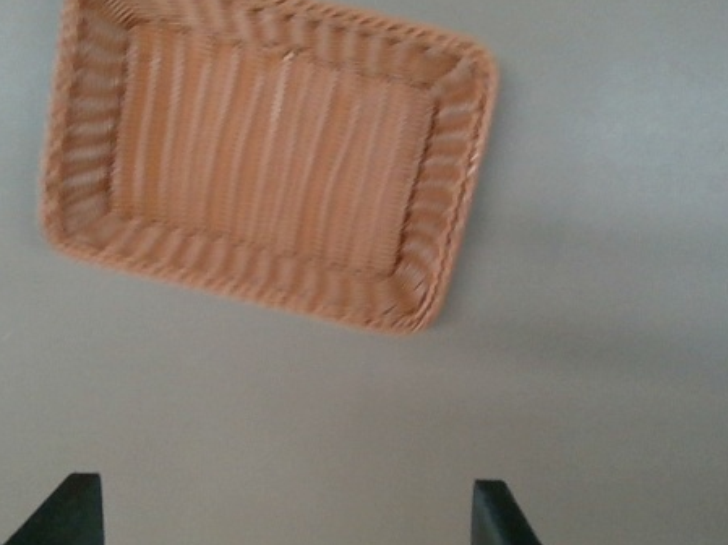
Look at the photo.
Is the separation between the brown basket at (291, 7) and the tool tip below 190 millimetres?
no
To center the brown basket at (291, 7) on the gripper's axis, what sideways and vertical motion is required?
left: 19 millimetres, then up: 241 millimetres
